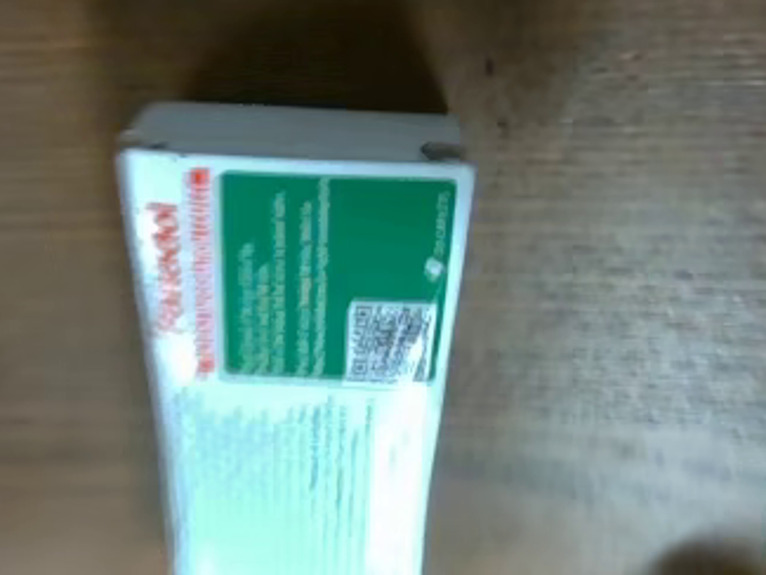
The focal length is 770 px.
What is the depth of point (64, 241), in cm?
14.8
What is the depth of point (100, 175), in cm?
14.1
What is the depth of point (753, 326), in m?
0.15
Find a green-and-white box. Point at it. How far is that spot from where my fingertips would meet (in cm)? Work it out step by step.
Where the fingertips would meet: pixel (337, 523), depth ≈ 9.5 cm
Green-and-white box: pixel (295, 206), depth ≈ 10.9 cm
Ahead = object depth − fingertip depth = 10.9 − 9.5 = 1.4 cm
Right of the fingertips ≈ -0.6 cm
Down from the fingertips ≈ -4.0 cm
Total distance = √(ahead² + right² + down²) = √(1.4² + (-0.6)² + (-4.0)²) = 4.3 cm
